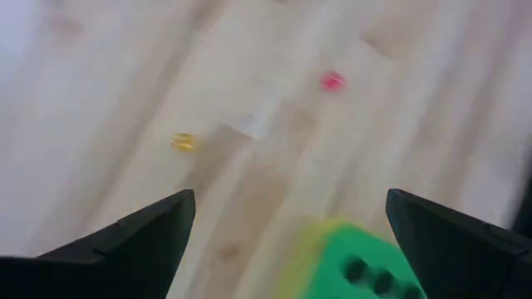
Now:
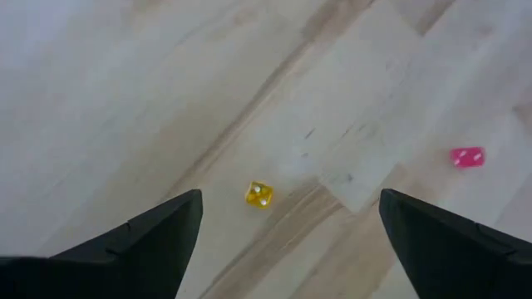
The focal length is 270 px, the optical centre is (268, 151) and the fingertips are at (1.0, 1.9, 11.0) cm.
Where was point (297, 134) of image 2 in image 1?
[202, 96]
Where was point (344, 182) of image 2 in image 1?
[247, 123]
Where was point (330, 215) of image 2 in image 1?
[241, 151]
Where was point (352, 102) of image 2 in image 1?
[239, 62]
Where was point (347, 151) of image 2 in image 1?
[243, 99]
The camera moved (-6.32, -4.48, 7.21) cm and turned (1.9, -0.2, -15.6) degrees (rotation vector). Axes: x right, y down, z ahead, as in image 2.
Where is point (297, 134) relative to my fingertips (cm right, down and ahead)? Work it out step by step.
Same point in image 1: (202, 96)
Lens distortion: small
With the camera's turn undone = (202, 96) rotated by (-1.9, 0.2, 15.6) degrees = (219, 90)
Disparity in x = 219 − 297 = -78 px
Pixels from centre = 219 − 268 = -49 px
Depth = (focal length × move right − pixels from centre × move ahead) / disparity = (270 × (-6.32) − (-49) × 7.21) / (-78) = (-1706.4 − (-353.29)) / (-78) = -1353.11 / (-78) = 17.3 cm
Right of the camera = (x − centre x) × depth / focal length = (297 − 268) × 17.3 / 270 = 1.9 cm
Down from the camera = (y − centre y) × depth / focal length = (134 − 151) × 17.3 / 270 = -1.1 cm
Offset = (right, down, depth) − fingertips = (1.9, -1.1, 17.3) − (1.0, 1.9, 11.0) = (0.9, -3.0, 6.3) cm
Between the fingers? no
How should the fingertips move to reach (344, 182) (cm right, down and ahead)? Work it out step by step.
Same point in image 1: (247, 123)
Lens distortion: small
With the camera's turn undone = (247, 123) rotated by (-1.9, 0.2, 15.6) degrees = (255, 127)
Disparity in x = 255 − 344 = -89 px
Pixels from centre = 255 − 268 = -13 px
Depth = (focal length × move right − pixels from centre × move ahead) / disparity = (270 × (-6.32) − (-13) × 7.21) / (-89) = (-1706.4 − (-93.73)) / (-89) = -1612.67 / (-89) = 18.1 cm
Right of the camera = (x − centre x) × depth / focal length = (344 − 268) × 18.1 / 270 = 5.1 cm
Down from the camera = (y − centre y) × depth / focal length = (182 − 151) × 18.1 / 270 = 2.1 cm
Offset = (right, down, depth) − fingertips = (5.1, 2.1, 18.1) − (1.0, 1.9, 11.0) = (4.1, 0.2, 7.1) cm
Between the fingers? no
